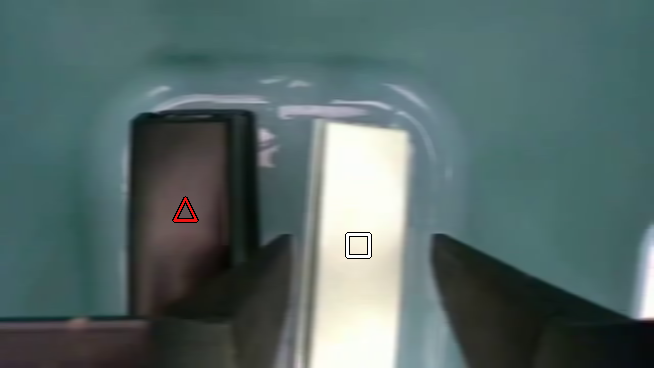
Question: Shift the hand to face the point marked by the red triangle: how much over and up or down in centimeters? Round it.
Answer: 5 centimetres left and 2 centimetres up.

